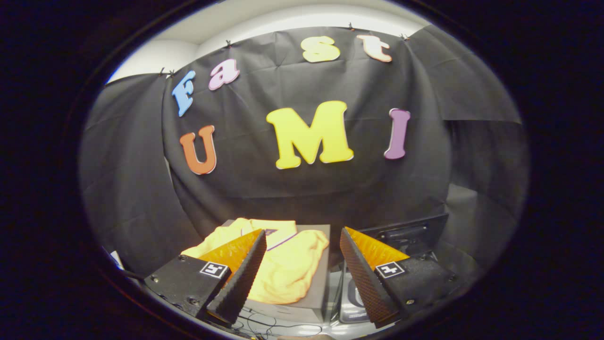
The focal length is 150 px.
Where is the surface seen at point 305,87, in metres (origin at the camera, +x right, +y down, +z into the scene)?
(-0.007, -0.477, 0.644)

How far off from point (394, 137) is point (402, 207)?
468mm

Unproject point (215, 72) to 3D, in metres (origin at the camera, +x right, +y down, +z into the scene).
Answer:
(-0.580, -0.722, 0.617)

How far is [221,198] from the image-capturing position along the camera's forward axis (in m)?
0.901

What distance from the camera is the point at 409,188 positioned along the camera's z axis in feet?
2.362

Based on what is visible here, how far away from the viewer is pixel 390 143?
2.236 feet

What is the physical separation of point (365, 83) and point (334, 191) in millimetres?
676

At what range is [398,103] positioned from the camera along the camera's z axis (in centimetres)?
60.6

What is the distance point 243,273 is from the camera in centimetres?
6.5

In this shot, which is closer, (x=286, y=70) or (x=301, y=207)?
(x=286, y=70)

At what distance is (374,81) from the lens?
578 millimetres

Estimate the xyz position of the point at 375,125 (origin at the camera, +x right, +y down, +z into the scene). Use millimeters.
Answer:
(343, -264, 668)

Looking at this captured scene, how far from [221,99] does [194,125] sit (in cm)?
28.0

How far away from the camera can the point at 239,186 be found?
2.815 feet

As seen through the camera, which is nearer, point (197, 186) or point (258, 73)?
point (258, 73)

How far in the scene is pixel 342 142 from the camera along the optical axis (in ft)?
2.327

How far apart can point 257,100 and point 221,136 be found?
323mm

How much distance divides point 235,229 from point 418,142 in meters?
0.945

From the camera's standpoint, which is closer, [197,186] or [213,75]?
[213,75]

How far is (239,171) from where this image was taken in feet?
2.721

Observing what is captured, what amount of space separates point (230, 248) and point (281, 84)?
2.660 ft
